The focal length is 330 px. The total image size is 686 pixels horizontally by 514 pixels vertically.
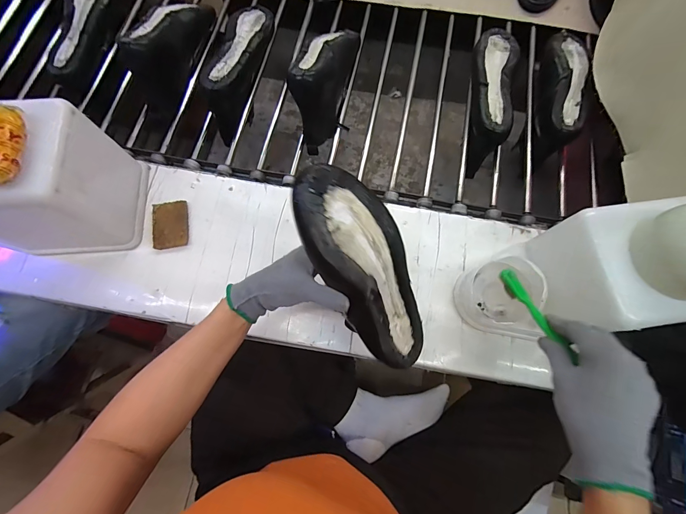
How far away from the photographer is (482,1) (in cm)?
69.7

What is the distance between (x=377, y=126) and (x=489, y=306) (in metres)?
0.52

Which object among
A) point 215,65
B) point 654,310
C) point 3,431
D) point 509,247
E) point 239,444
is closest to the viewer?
point 654,310

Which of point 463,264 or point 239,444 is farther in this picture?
point 239,444

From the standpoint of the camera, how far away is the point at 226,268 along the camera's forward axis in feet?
1.63

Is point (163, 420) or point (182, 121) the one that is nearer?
point (163, 420)

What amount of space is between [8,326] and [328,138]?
62.1cm

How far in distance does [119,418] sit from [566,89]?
2.540ft

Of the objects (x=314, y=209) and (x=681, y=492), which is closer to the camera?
(x=314, y=209)

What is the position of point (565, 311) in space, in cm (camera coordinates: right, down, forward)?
(24.9, 6.1, 36.9)

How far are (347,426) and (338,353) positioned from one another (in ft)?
0.61

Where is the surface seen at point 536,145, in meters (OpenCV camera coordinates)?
(0.350, -0.201, 0.590)

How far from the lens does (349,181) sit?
0.30m

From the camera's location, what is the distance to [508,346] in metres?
0.47

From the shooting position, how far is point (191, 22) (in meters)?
0.61

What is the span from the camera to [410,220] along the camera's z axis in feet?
1.69

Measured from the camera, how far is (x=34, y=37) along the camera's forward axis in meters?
0.68

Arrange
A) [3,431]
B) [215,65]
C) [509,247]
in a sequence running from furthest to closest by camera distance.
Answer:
[3,431]
[215,65]
[509,247]

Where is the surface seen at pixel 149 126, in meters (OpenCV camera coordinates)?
(-0.347, -0.234, 0.601)

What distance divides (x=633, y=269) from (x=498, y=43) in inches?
18.37

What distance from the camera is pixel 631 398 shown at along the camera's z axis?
267 millimetres

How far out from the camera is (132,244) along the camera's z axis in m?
0.50

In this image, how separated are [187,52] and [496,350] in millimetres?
730
